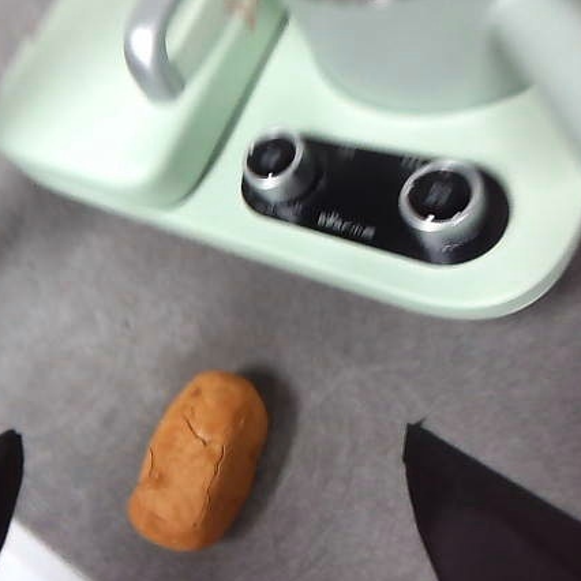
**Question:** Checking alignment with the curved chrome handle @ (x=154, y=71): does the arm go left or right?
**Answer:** Left.

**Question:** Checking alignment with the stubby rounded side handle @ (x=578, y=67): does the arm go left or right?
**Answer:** Right.

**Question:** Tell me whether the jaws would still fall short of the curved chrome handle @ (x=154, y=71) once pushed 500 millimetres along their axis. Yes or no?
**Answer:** No.

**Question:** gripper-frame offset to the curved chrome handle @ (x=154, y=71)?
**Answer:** Left 30 millimetres, up 67 millimetres, forward 233 millimetres.

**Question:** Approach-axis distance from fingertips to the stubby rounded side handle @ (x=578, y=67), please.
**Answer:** 113 millimetres.

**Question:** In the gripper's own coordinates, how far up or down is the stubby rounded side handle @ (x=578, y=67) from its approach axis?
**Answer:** Up 70 millimetres.

